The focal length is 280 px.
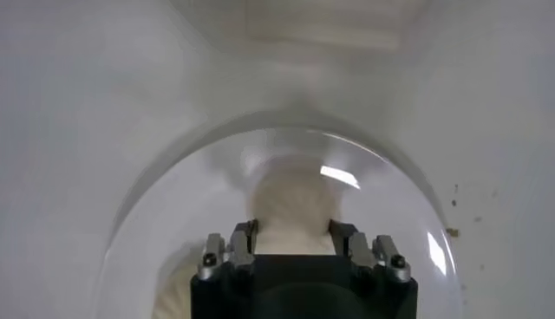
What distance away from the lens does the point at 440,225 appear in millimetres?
268

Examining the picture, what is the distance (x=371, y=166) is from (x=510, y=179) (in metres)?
0.161

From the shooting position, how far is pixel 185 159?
235mm

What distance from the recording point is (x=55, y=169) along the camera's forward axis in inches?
9.59

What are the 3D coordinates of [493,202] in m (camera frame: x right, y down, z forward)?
(0.222, 0.043, 0.292)

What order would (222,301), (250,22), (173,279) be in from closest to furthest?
(222,301) → (173,279) → (250,22)

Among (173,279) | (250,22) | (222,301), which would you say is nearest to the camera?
(222,301)

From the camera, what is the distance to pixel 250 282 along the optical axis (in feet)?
0.462

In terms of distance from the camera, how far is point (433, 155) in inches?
11.25

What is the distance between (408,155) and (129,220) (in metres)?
0.262

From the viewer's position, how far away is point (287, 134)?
0.251 metres

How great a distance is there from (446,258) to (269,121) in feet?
0.701

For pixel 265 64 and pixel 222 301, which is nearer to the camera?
pixel 222 301

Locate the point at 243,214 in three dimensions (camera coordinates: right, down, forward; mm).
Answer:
(-34, 48, 254)

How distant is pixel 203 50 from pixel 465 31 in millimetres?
268

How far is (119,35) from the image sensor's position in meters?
0.254

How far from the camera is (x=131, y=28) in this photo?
0.256 meters

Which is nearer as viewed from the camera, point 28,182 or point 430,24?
point 28,182

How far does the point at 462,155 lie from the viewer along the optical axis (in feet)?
0.950

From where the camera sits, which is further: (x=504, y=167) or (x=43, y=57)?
(x=504, y=167)

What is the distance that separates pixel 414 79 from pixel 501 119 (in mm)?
104

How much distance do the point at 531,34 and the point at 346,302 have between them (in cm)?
35.8

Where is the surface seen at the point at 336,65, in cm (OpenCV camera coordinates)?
(5.5, -9.3, 27.6)
